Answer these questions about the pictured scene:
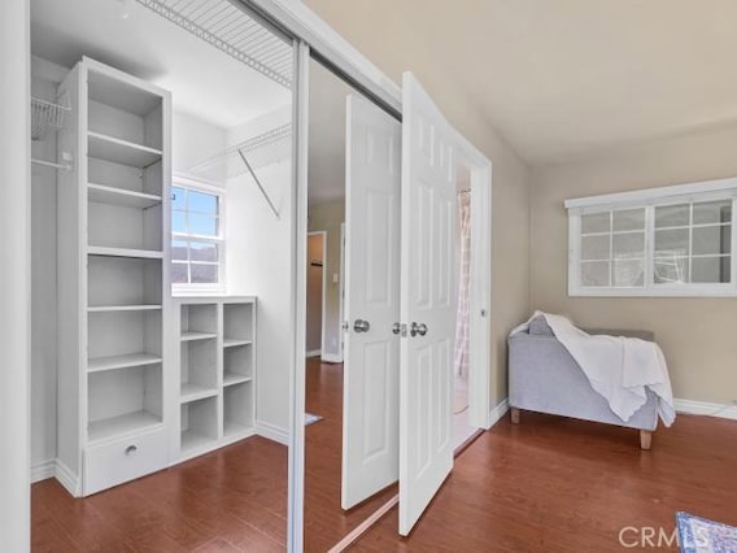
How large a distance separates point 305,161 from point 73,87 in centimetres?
69

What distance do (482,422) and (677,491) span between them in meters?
1.24

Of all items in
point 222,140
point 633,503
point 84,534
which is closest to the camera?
point 84,534

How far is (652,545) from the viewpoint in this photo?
63.2 inches

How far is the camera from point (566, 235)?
392 centimetres

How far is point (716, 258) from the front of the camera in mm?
3239

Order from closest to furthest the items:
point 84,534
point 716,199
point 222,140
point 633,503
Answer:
1. point 84,534
2. point 222,140
3. point 633,503
4. point 716,199

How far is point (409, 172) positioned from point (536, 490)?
183 cm

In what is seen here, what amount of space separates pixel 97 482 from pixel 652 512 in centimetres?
238

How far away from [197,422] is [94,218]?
2.62 feet

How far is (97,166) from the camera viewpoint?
1186mm

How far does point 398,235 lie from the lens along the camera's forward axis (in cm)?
203

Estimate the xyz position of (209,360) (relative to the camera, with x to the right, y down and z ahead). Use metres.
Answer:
(-0.61, 0.32, 1.51)

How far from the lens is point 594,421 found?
2870 mm

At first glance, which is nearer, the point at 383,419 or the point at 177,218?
the point at 177,218

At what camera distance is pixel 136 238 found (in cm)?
127

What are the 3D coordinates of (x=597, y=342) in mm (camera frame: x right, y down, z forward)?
(1594, 454, 2611)

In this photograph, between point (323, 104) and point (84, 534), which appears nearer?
point (84, 534)

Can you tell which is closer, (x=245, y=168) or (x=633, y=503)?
(x=245, y=168)

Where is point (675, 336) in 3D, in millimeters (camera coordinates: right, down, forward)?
(2788, 546, 3386)

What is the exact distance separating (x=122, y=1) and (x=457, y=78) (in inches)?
75.4

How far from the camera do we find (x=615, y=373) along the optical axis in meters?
2.53

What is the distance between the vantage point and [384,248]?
6.39 ft
